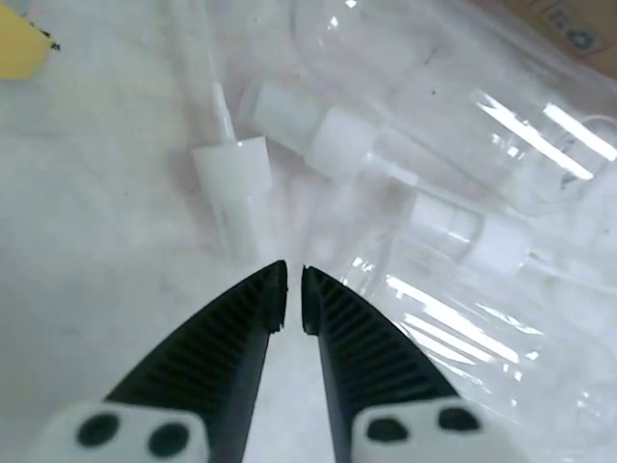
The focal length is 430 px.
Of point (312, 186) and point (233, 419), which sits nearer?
point (233, 419)

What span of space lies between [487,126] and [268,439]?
0.154 m

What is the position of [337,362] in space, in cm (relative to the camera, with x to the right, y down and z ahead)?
(0.5, 2.9, 9.8)

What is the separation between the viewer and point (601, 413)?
199 millimetres

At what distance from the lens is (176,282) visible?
16.5cm

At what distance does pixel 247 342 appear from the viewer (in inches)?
4.15

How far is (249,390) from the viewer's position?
10.5 cm

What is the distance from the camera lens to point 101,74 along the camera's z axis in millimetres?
147

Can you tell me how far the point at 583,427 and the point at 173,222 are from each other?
0.202 m

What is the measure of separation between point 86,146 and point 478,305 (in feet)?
0.545

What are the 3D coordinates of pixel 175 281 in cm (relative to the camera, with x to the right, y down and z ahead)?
(-5.3, 1.9, 16.5)

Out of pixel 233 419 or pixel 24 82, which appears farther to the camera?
pixel 24 82

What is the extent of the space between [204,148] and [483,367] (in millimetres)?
149

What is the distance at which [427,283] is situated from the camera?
18.5cm

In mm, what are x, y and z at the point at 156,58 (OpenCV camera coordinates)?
(-54, -59, 148)

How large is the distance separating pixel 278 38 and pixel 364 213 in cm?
7.3

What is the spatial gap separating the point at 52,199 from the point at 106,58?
2.09 inches

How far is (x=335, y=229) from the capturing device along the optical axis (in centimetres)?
17.6

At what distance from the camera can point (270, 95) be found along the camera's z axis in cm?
15.2

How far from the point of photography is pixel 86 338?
16.5 centimetres

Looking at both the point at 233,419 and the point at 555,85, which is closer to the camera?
the point at 233,419
